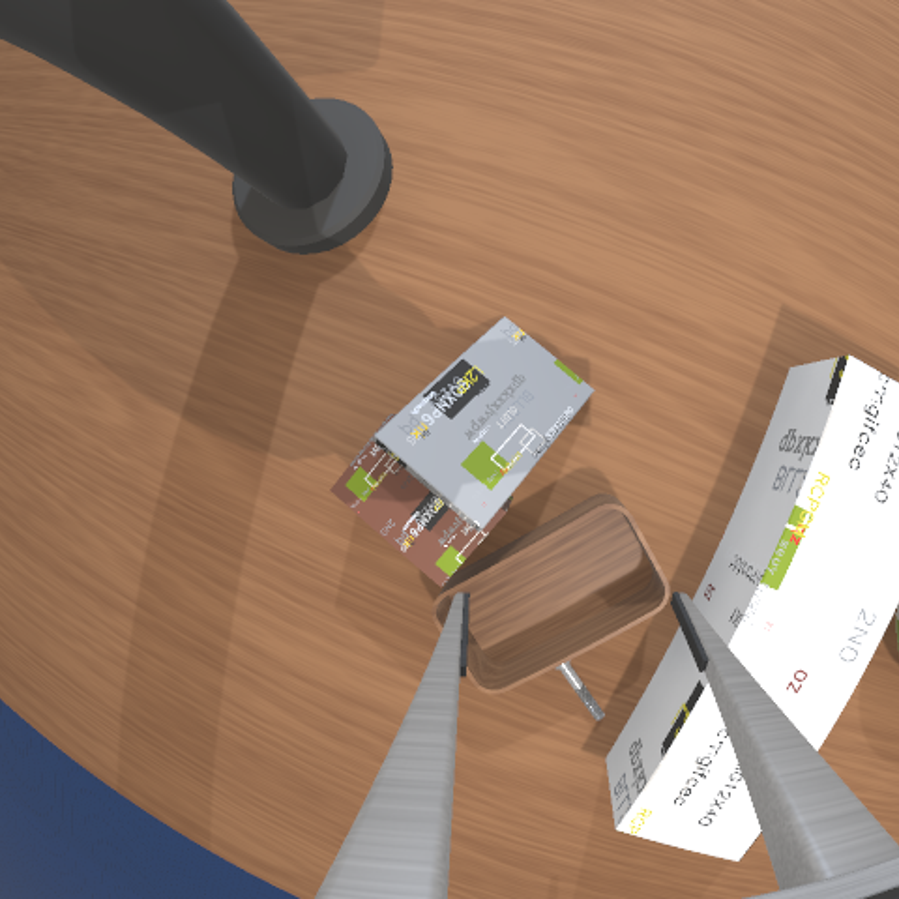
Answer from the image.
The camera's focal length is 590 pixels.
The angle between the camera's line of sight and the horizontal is 80 degrees.
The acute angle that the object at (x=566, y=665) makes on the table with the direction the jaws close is 55 degrees.
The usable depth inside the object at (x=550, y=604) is 3.5 cm.
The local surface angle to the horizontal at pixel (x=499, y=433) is 39 degrees.
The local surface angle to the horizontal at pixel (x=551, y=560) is 0 degrees.
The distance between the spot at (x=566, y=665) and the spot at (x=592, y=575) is 4.9 cm.
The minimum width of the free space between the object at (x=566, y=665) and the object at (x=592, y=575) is 0.8 cm.
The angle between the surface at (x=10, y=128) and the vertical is 90 degrees.
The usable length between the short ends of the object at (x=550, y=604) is 9.8 cm.
